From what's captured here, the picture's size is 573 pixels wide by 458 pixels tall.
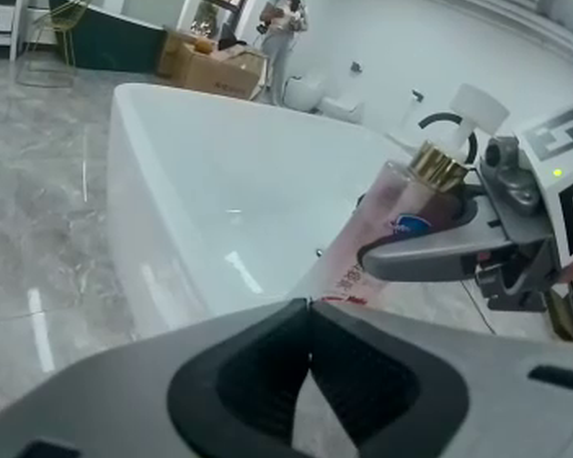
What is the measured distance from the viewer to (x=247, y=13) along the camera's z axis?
286.8cm

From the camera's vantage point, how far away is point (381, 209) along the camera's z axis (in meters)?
0.185

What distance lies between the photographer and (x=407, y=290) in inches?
53.98

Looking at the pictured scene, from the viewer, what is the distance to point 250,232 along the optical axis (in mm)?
1105

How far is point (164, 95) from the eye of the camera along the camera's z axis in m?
0.608

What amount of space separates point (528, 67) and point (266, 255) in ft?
12.341

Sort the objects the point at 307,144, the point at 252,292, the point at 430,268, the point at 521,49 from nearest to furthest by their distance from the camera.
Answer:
the point at 430,268 < the point at 252,292 < the point at 307,144 < the point at 521,49

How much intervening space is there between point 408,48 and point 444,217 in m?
4.033

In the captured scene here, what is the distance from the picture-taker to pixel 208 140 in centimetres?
81.4

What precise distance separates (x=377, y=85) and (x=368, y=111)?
451mm

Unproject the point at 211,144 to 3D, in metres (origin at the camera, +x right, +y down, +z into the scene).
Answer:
(-0.275, -0.297, 0.832)

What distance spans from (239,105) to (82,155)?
3.056 ft

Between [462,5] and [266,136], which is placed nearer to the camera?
[266,136]

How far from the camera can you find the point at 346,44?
334.9 centimetres

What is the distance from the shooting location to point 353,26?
10.362 feet

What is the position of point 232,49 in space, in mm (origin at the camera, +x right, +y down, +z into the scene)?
(-629, -1908, 2198)

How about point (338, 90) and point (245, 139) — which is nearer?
point (245, 139)

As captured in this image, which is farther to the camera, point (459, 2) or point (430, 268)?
point (459, 2)

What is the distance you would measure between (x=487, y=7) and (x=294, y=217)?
3494 millimetres

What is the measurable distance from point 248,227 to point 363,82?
3555 millimetres

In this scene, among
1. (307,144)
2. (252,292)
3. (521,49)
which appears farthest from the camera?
(521,49)

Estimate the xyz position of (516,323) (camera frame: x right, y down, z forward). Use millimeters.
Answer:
(1803, 861, 1495)

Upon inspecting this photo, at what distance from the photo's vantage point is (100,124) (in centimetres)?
130.8
